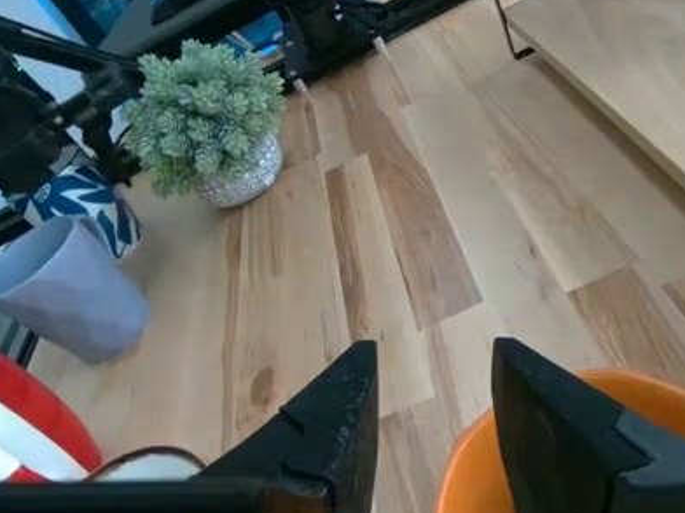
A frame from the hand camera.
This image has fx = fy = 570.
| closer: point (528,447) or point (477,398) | Point (528,447). |
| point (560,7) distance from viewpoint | 449mm. |
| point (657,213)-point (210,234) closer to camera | Point (657,213). |
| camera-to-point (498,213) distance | 384mm. |
